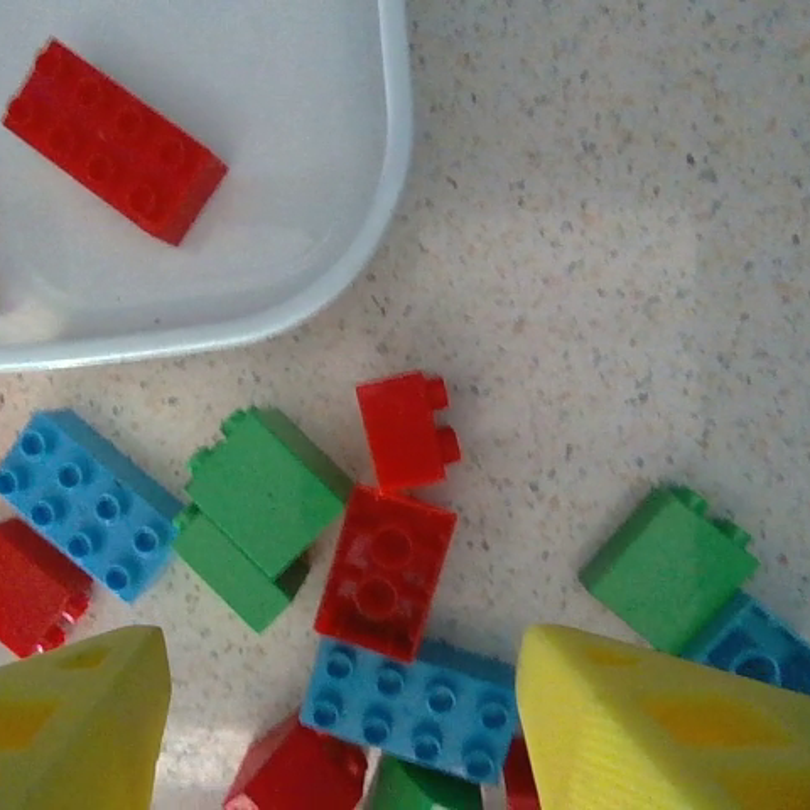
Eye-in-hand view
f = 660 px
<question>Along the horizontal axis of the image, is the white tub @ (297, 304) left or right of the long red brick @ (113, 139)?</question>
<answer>Right.</answer>
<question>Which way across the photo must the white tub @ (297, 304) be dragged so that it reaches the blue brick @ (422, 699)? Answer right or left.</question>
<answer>Right.</answer>
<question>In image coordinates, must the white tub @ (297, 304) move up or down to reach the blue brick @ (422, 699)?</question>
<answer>Down.</answer>
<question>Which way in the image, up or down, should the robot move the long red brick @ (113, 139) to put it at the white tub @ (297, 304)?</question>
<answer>Down.</answer>
